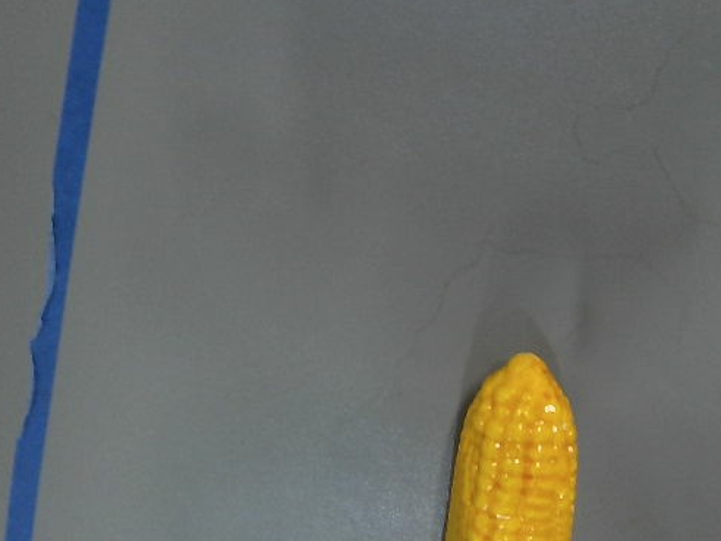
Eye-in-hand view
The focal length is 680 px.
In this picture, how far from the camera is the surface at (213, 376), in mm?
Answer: The camera is separated from the surface at (213, 376) by 239 millimeters.
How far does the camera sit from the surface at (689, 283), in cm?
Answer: Relative to the camera, the surface at (689, 283) sits at a depth of 21.4 centimeters.
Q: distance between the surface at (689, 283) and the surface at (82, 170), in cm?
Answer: Measured point to point, the surface at (689, 283) and the surface at (82, 170) are 20.2 centimeters apart.
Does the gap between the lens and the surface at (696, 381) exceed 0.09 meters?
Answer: yes
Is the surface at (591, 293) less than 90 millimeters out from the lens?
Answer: no
